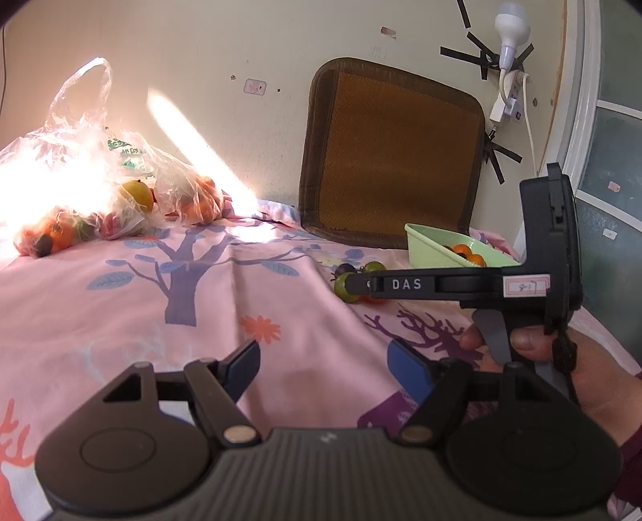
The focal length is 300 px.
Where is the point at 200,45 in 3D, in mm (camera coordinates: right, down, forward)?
(-201, -361, 331)

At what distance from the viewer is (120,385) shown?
0.073 metres

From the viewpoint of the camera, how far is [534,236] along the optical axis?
0.145 meters

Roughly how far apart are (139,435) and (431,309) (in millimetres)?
301

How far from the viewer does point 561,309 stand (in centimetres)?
12.4

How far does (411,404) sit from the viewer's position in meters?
0.177

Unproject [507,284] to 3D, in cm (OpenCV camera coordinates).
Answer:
(10.4, 0.5, 15.2)

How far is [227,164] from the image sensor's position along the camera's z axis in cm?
45.0

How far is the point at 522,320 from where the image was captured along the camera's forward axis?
0.160 m

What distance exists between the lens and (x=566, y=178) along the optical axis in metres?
0.128

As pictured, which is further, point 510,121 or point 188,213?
point 510,121

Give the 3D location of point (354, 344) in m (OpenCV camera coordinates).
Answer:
(0.019, 0.052, 0.223)

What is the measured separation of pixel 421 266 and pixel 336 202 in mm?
198

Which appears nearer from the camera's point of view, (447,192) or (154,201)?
(154,201)

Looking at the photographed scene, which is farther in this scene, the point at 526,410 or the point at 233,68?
the point at 233,68

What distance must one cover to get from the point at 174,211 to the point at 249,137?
189mm

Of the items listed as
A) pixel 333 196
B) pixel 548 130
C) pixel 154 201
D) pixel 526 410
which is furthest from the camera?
pixel 548 130

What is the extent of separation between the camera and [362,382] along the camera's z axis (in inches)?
7.48

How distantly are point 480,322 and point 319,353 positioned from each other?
0.115 meters

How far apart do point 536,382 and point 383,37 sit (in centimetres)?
56.7

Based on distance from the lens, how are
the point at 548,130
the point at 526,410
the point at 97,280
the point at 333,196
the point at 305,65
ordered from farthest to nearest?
the point at 548,130 → the point at 333,196 → the point at 305,65 → the point at 97,280 → the point at 526,410

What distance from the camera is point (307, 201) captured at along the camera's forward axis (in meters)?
0.509

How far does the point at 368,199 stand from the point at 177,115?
367 mm
